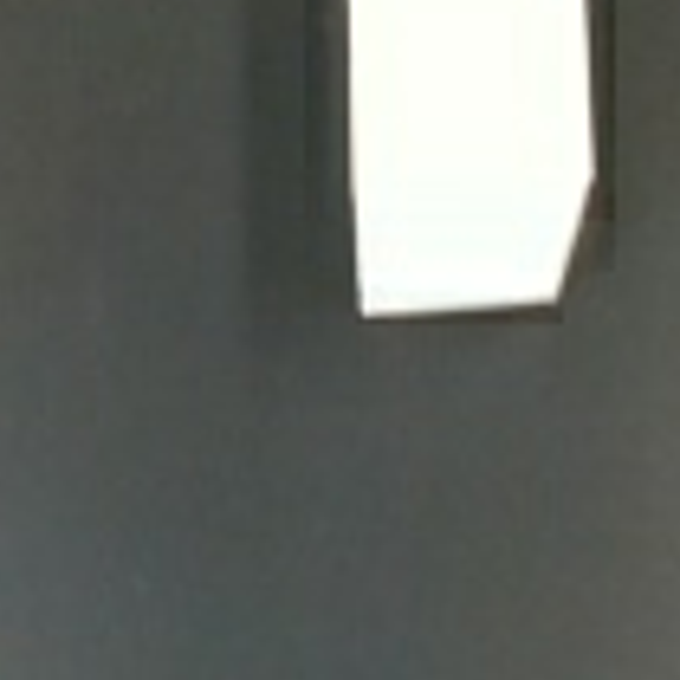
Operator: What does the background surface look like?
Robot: Plain, dark grey and blurry
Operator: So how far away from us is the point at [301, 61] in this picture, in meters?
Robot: Close to 0.168 m.
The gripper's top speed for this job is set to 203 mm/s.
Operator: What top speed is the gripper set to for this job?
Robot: The gripper's top speed is set to 203 mm/s.
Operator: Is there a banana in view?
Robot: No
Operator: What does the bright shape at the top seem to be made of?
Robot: Can't tell, it's plain white
